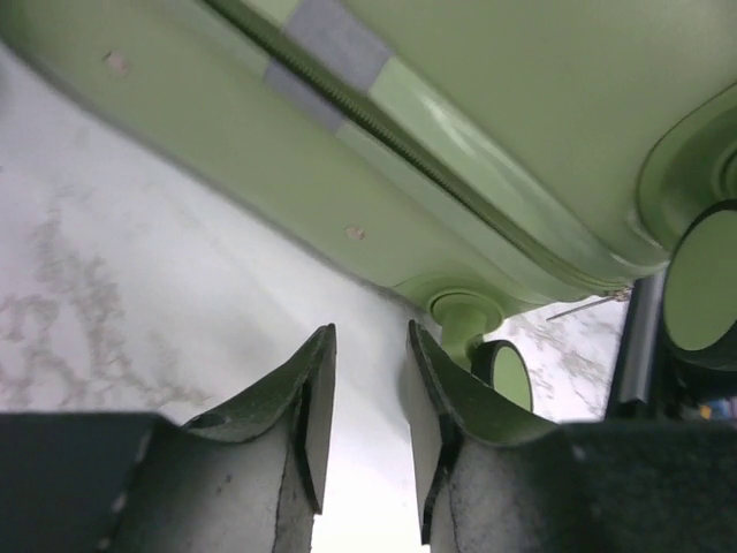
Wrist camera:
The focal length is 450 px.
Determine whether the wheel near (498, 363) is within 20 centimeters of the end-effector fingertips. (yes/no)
yes
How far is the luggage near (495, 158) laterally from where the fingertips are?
4.5 centimeters right
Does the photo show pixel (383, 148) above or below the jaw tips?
above
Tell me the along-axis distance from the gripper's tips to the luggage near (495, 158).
about 5.6 centimeters
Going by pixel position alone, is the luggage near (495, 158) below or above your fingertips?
above
